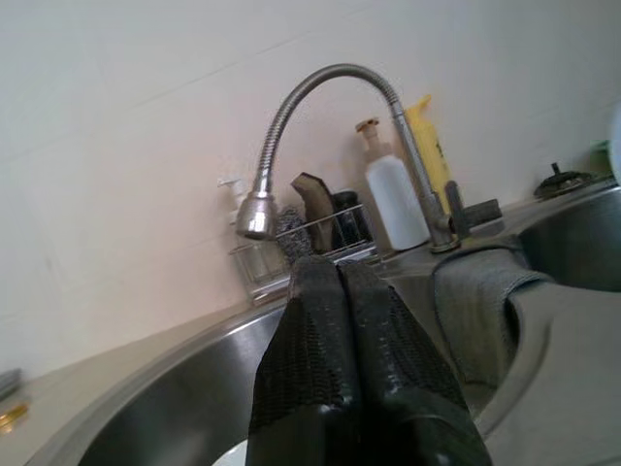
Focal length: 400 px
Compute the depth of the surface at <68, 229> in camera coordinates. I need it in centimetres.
60.3

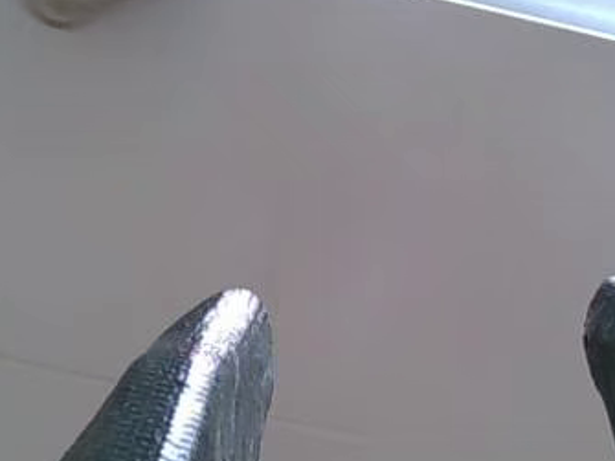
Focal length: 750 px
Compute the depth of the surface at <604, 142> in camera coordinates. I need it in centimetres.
35.9

